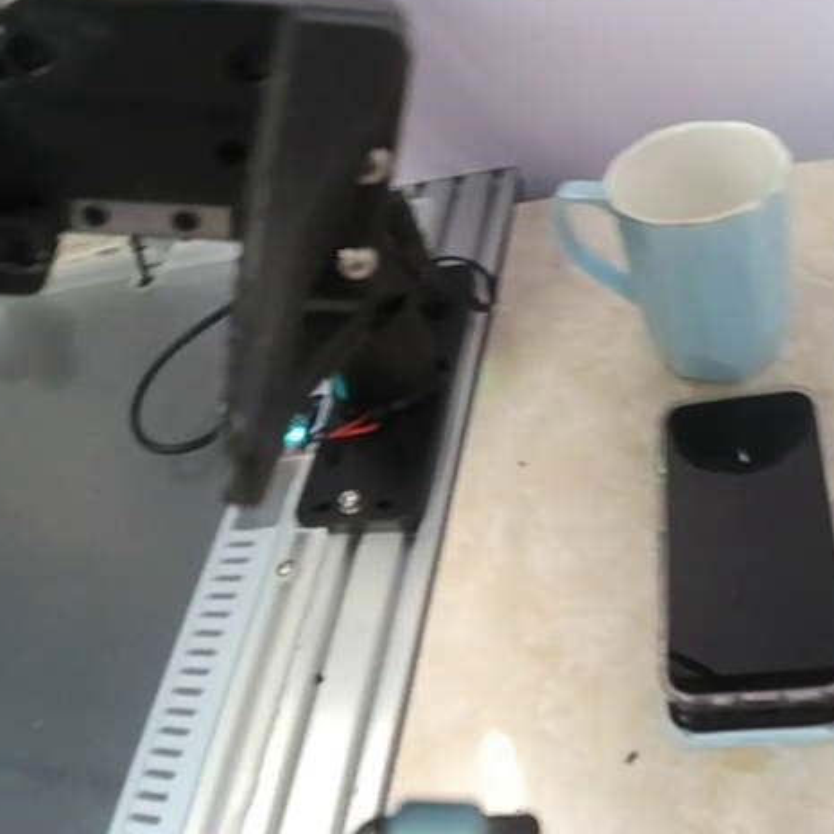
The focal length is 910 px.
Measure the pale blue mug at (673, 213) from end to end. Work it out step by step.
Real size ≈ 12.1 cm
Edge pixels: (673, 126), (673, 372)
Size in the image = 372 - 126 = 246 px
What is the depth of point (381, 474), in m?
0.470
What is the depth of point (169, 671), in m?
0.436
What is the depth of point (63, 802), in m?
0.400
